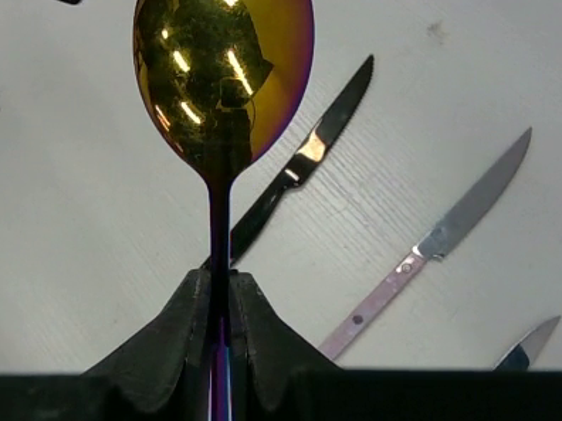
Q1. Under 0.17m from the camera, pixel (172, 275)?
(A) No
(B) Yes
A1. (A) No

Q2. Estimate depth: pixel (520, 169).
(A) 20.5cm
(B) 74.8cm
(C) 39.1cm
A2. (C) 39.1cm

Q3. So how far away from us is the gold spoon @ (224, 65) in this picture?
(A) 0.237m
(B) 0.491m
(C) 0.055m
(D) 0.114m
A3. (D) 0.114m

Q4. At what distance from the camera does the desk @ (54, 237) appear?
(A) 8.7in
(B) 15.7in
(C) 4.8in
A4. (B) 15.7in

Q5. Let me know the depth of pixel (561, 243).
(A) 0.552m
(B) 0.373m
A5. (B) 0.373m

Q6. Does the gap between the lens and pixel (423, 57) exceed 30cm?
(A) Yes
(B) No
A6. (A) Yes

